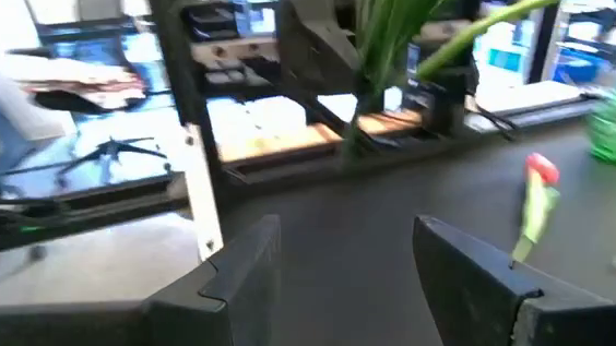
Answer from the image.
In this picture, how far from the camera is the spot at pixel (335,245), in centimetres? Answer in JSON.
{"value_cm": 37.0}
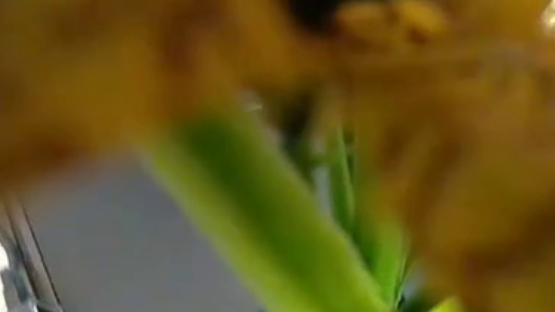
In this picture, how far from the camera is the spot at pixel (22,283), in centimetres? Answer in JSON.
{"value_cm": 36.7}
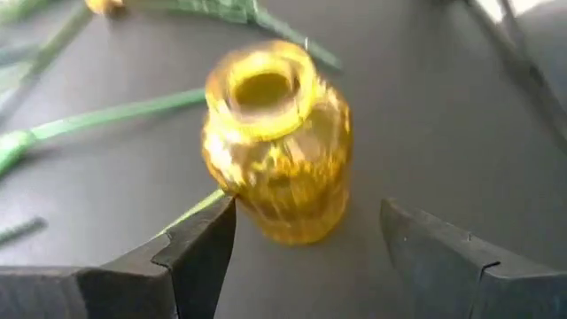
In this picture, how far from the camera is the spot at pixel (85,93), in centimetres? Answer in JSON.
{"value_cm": 25.4}
